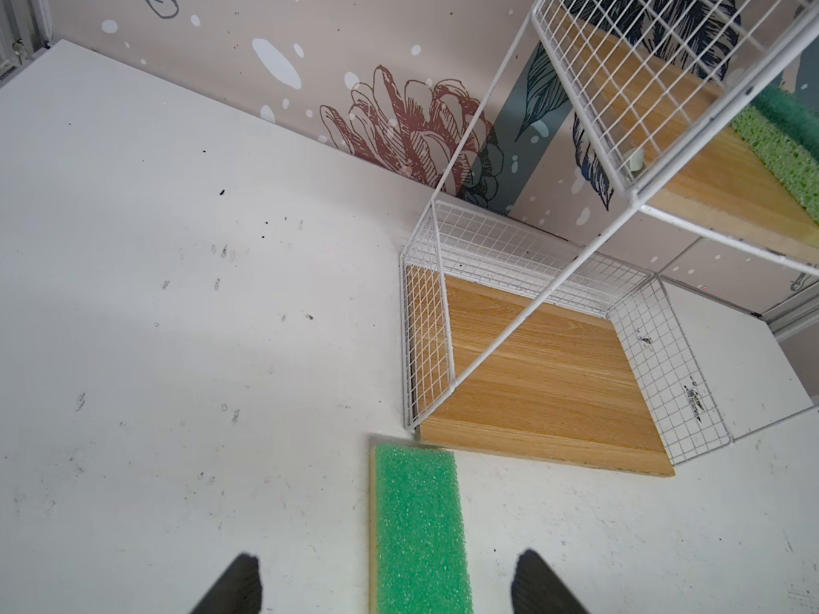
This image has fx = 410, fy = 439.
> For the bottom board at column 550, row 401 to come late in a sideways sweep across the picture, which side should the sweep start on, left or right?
Left
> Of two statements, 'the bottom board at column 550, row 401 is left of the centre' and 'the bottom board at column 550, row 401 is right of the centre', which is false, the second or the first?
The first
